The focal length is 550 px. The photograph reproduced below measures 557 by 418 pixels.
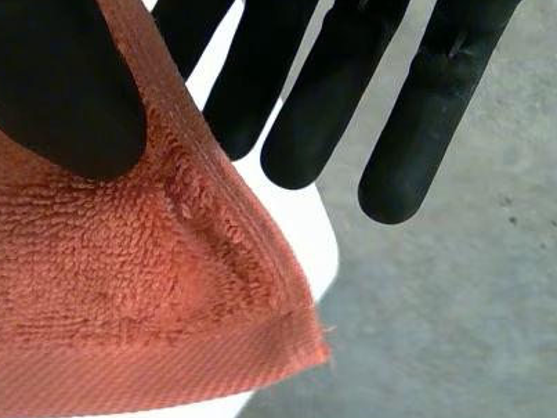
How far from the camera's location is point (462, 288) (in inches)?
27.51

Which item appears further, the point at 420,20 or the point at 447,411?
the point at 447,411

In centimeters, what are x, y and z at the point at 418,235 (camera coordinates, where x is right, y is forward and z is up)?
(17.1, 69.6, -3.3)

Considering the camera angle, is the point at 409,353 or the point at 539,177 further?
the point at 409,353

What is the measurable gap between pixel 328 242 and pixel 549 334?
27.8 centimetres

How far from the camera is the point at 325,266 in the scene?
2.280 ft

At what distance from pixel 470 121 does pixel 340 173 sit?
0.164m

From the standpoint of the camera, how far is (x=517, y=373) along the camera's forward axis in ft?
2.331

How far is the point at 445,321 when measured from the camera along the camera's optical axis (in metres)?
0.725

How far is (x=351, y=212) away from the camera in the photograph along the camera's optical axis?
2.356 feet

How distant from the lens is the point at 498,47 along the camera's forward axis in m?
0.587

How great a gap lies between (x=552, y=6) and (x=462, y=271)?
0.309m

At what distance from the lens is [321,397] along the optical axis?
86.3 cm

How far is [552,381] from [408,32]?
453 mm

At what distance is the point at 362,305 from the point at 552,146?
30.9cm

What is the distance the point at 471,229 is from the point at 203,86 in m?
0.356

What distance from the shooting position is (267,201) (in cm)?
60.9

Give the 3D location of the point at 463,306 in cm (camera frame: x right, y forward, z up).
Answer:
(22.9, 70.7, -12.2)

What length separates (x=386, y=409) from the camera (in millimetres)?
817

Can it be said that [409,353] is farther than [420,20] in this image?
Yes

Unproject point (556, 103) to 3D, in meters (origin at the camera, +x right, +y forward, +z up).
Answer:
(0.283, 0.585, 0.108)
